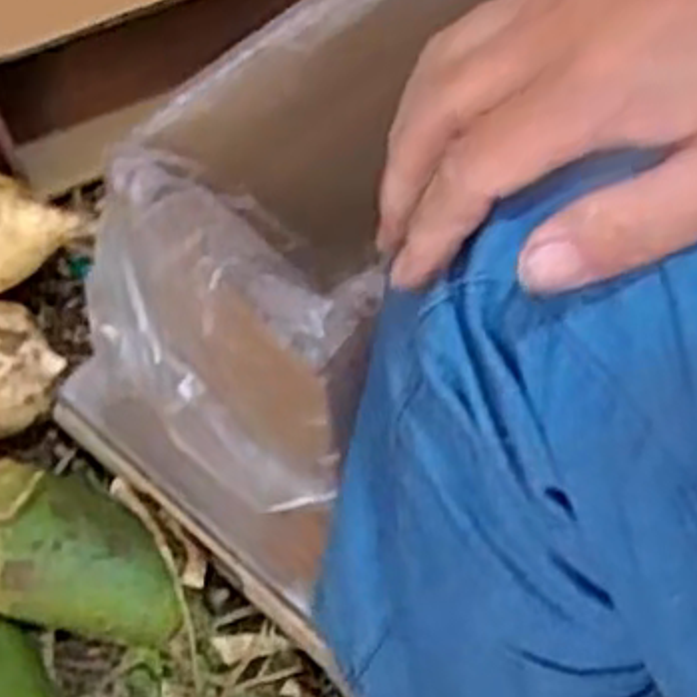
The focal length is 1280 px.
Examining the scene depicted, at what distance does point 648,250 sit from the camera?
12.42 inches

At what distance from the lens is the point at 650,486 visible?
13.31 inches

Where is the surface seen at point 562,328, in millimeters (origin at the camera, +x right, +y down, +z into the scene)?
(56, -5, 342)

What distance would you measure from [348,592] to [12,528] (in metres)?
0.245

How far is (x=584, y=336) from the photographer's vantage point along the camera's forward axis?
1.111 feet

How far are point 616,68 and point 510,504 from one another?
0.436 feet

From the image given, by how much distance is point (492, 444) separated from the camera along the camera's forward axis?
1.224 feet

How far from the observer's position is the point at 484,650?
42.3cm

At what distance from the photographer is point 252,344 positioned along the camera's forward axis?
46.9cm

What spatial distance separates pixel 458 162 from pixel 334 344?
13.8cm

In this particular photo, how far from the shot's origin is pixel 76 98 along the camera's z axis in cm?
89.8

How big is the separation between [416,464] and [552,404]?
73 mm

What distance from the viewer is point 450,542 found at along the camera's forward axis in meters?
0.411

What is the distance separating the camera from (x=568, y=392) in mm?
347

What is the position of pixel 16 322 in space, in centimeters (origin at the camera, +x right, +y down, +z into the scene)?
(-20.1, -1.5, 76.9)

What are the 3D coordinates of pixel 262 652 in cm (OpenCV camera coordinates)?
(-5.0, 17.5, 73.0)
